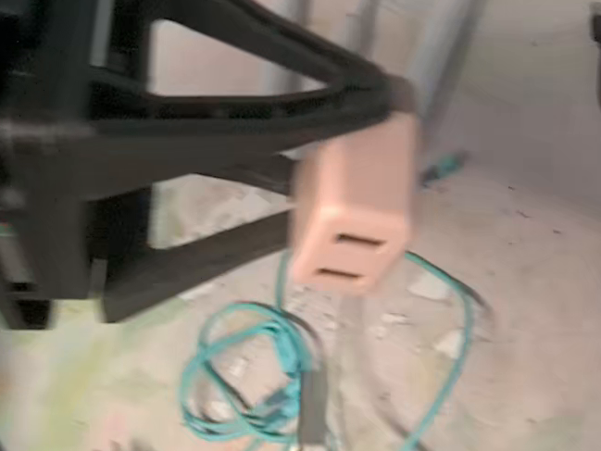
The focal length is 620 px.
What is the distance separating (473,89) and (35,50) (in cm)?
32.5

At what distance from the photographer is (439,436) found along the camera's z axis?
32.0 cm

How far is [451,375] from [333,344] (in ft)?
0.227

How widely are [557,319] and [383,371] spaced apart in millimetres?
93

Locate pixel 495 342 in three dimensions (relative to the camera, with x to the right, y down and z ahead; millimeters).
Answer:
(102, 56, 328)

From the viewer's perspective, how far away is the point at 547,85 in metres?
0.378

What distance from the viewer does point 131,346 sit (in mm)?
425

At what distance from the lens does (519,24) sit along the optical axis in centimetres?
40.5

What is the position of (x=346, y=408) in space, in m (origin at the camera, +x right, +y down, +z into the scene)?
(0.026, 0.094, 0.347)

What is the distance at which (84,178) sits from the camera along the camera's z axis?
13.1 cm

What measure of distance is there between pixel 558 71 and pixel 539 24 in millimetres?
38

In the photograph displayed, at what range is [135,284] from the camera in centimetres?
17.0

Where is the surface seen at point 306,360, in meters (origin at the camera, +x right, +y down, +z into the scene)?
(0.003, 0.073, 0.366)

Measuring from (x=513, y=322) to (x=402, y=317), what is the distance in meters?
0.060

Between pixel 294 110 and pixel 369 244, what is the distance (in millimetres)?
37

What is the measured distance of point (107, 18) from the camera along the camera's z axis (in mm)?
134

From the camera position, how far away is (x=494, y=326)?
33.2 cm

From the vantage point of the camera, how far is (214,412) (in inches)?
14.88
